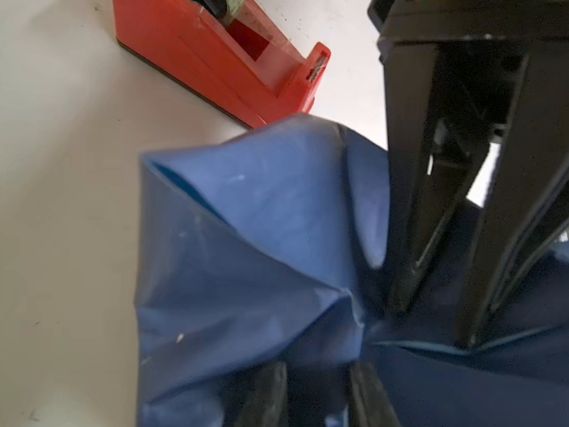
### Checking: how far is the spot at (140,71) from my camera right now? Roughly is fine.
about 27 centimetres

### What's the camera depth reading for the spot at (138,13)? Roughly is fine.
about 23 centimetres

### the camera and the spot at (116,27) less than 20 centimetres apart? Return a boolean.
false

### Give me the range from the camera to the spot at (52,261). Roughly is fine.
about 22 centimetres

